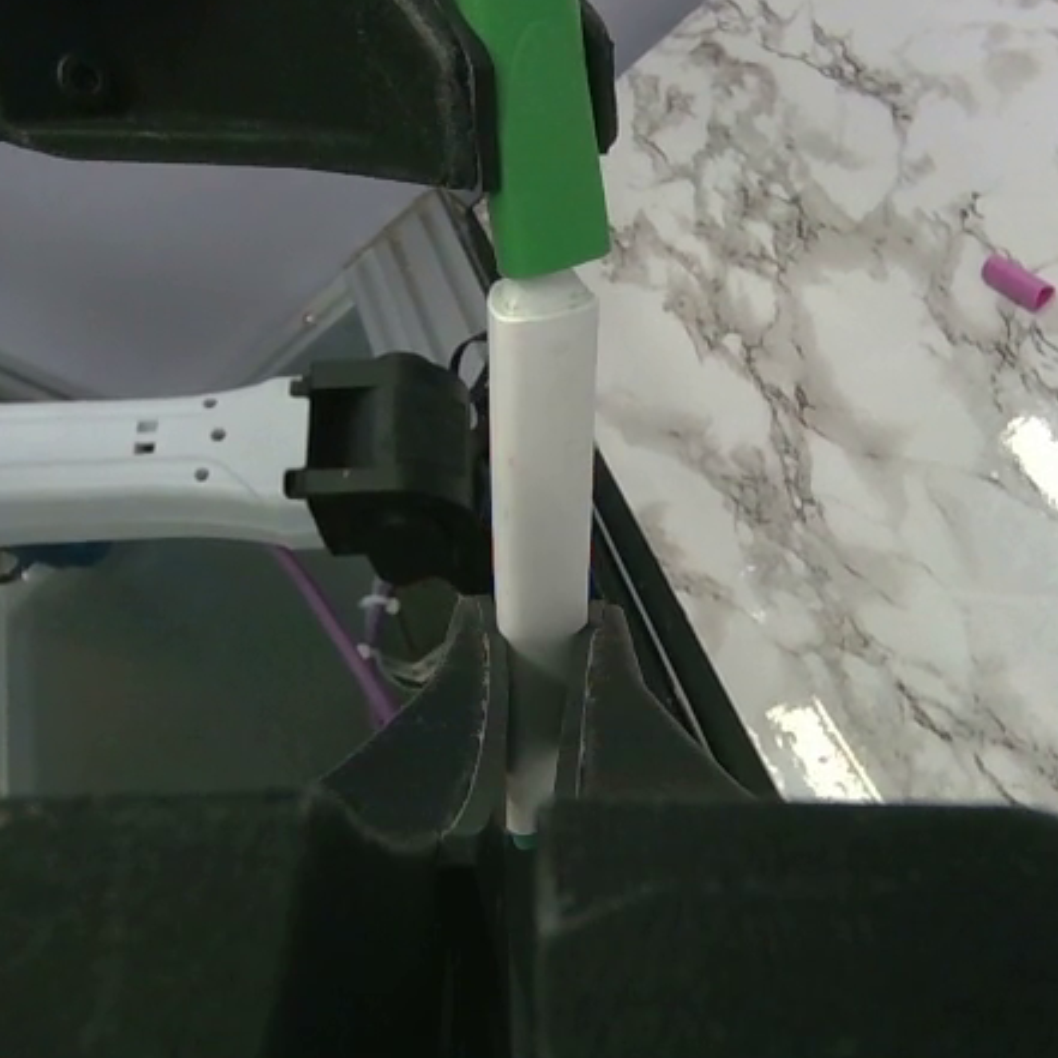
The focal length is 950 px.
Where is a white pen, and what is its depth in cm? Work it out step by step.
Pixel: (543, 454)
Edges: (495, 555), (588, 555)
Size in the image = 588 − 495 = 93 px
Actual size ≈ 1.1 cm
Depth = focal length × actual size ÷ size in the image = 950 × 1.1 ÷ 93 = 11.2 cm
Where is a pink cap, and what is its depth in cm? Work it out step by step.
Pixel: (1016, 279)
Edges: (986, 264), (1044, 300)
Size in the image = √((1044 − 986)² + (300 − 264)²) = 68 px
Actual size ≈ 2.9 cm
Depth = focal length × actual size ÷ size in the image = 950 × 2.9 ÷ 68 = 40.5 cm
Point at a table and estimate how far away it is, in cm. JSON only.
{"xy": [826, 473], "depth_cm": 42.9}
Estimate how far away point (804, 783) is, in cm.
38.7
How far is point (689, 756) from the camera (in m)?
0.086
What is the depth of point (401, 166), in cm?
9.8
